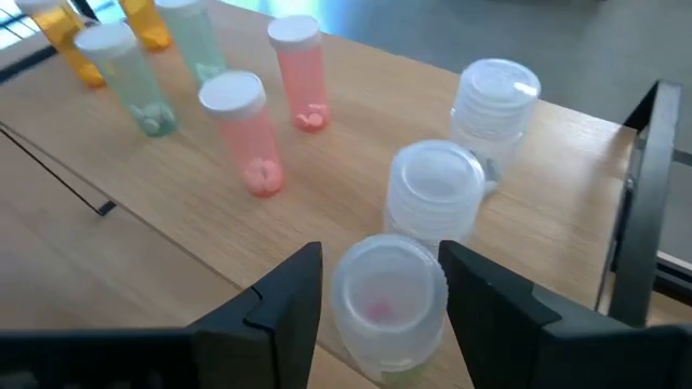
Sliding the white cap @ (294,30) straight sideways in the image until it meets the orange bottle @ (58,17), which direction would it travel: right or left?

left

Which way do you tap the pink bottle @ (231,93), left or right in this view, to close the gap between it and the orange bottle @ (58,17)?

left

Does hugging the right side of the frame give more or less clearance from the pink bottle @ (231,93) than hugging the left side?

more

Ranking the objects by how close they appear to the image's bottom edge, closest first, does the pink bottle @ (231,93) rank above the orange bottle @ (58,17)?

yes

